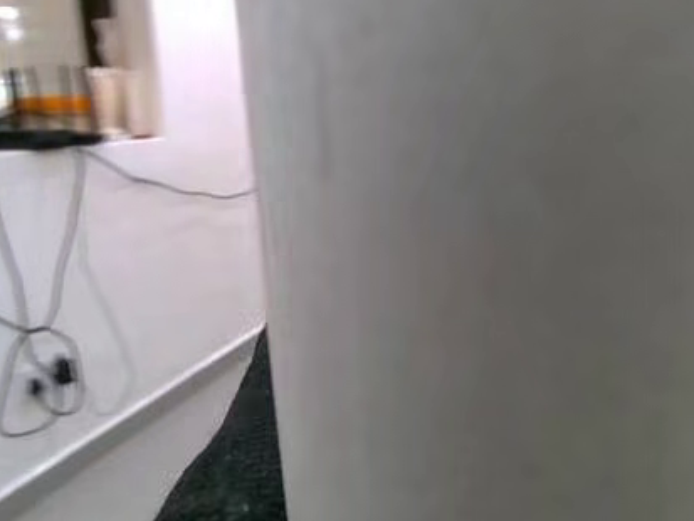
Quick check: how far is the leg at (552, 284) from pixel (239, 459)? Roughly 3.8 centimetres
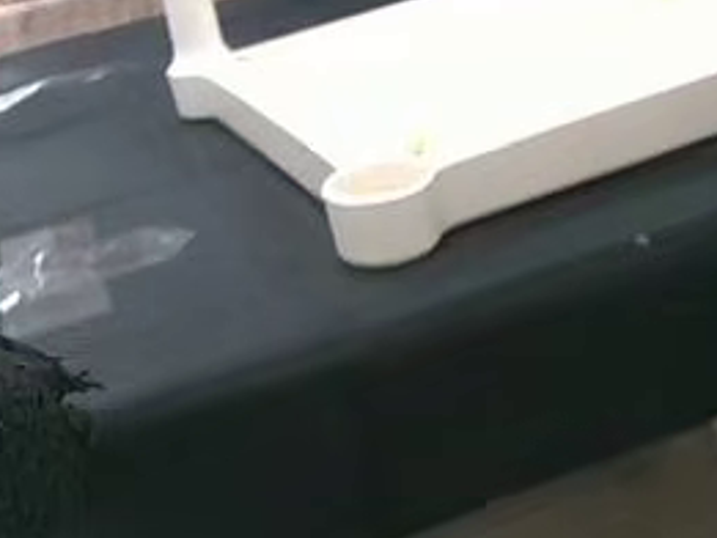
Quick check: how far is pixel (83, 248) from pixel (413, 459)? Roughly 25.4 centimetres
